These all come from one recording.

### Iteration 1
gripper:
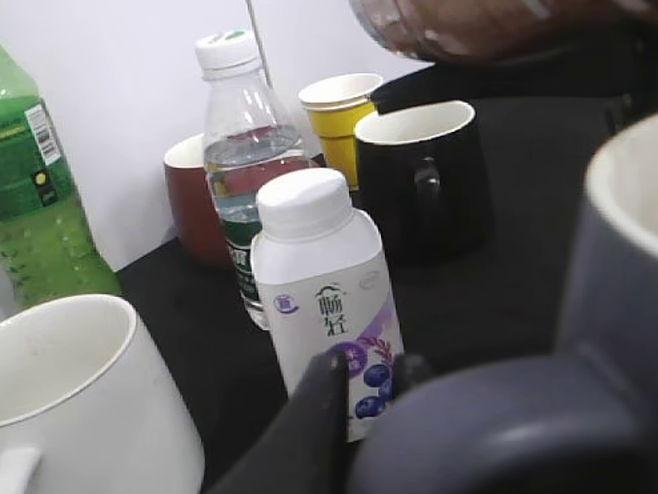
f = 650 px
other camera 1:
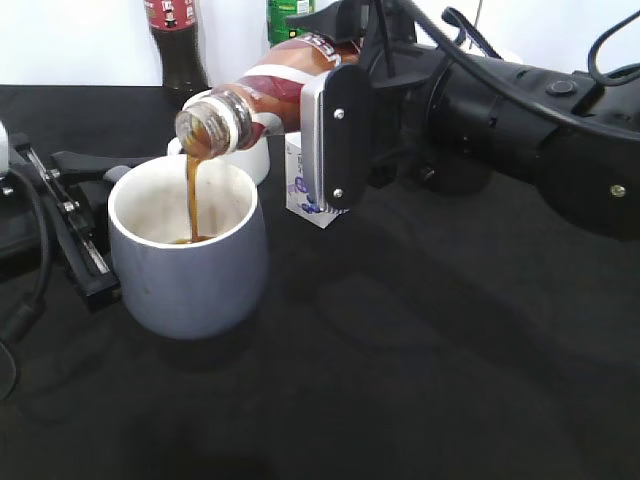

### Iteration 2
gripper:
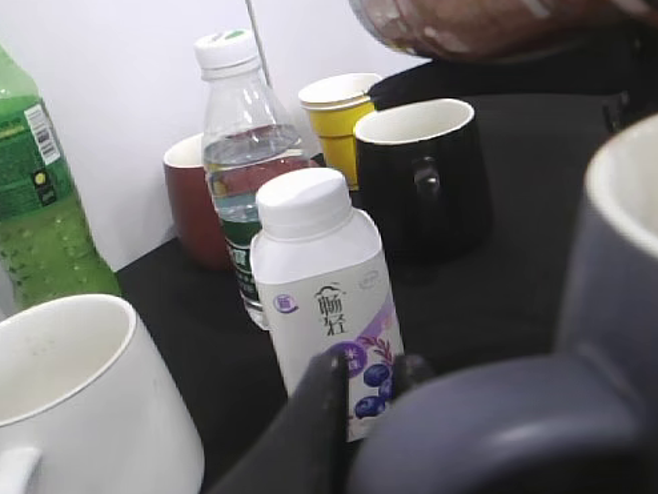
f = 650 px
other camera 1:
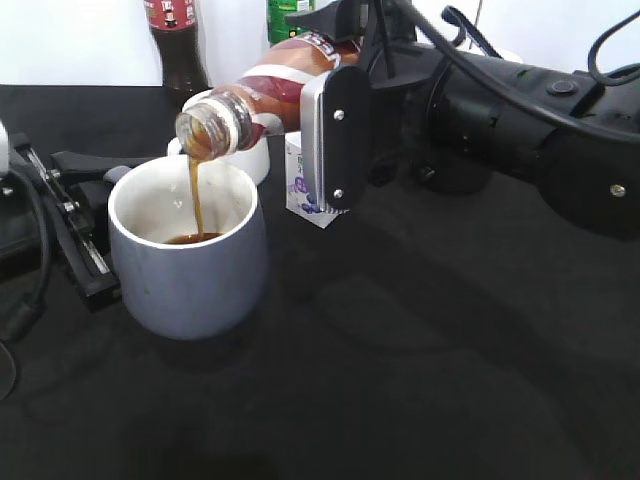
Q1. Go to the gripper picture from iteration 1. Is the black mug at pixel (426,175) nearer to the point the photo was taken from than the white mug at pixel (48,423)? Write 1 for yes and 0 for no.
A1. 0

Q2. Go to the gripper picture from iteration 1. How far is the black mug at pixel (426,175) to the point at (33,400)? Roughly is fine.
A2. It comes to 23 centimeters.

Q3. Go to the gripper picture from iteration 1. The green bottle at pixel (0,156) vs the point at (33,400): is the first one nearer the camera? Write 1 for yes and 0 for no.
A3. 0

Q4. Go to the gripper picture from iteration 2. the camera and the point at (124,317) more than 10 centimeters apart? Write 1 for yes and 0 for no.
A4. 1

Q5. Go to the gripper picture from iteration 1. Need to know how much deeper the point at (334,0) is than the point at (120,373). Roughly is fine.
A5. Depth difference is 39 centimeters.

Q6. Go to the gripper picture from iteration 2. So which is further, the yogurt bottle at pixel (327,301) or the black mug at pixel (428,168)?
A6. Farther: the black mug

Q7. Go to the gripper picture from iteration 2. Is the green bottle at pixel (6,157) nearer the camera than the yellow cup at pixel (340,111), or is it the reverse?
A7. the green bottle

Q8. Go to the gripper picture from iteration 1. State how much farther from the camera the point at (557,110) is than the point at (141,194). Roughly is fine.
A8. I'd say 8 centimeters.

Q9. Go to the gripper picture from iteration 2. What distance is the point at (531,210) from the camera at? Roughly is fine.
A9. Its depth is about 43 centimeters.

